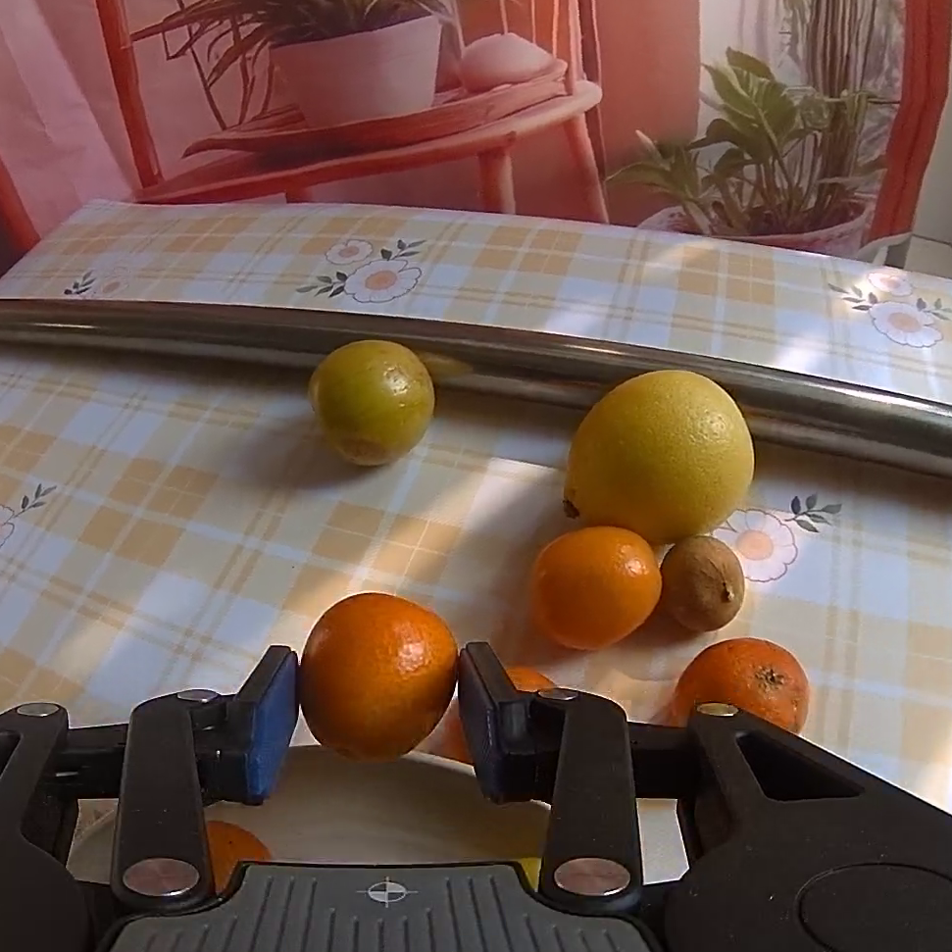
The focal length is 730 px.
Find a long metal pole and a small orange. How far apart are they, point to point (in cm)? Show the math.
Long metal pole: at (795, 410), depth ≈ 22.7 cm
Small orange: at (594, 577), depth ≈ 20.0 cm
Offset in the image plane ≈ 10.1 cm
Depth offset = 22.7 − 20.0 = 2.7 cm
Straight-line distance = √(offset in the image plane² + depth offset²) = √(10.1² + 2.7²) = 10.5 cm
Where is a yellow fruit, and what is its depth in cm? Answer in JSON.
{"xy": [665, 454], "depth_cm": 20.3}
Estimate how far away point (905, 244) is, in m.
0.77
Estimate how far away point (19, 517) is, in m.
0.31
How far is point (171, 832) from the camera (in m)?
0.07
